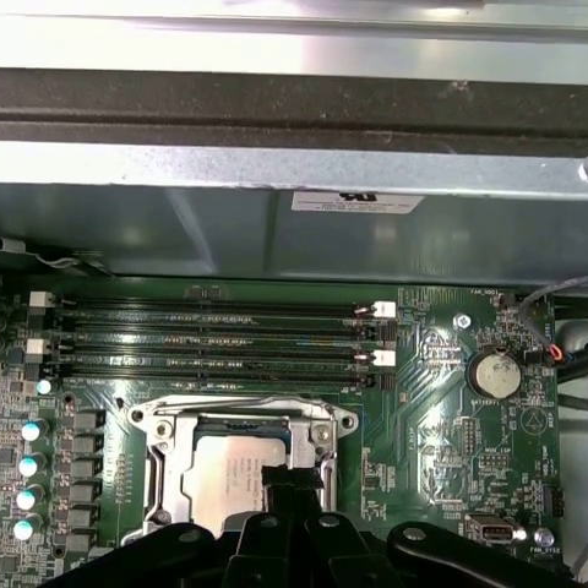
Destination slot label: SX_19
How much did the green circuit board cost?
The photo gives no way to tell what the board cost.
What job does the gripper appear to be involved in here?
It seems to be working on or near the processor socket of a computer's circuit board.
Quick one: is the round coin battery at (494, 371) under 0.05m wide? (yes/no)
Yes
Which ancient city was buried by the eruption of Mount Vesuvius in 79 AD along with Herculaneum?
Pompeii
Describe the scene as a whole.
A black gripper reaches over a green circuit board mounted inside a metal case. The board holds a metal-framed socket, long dark slots with white end clips and many small components. Metal rails cross the top of the view, and some cables run along the right side.
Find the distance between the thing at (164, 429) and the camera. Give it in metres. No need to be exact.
0.21m
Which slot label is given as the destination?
The destination slot label is SX_19.
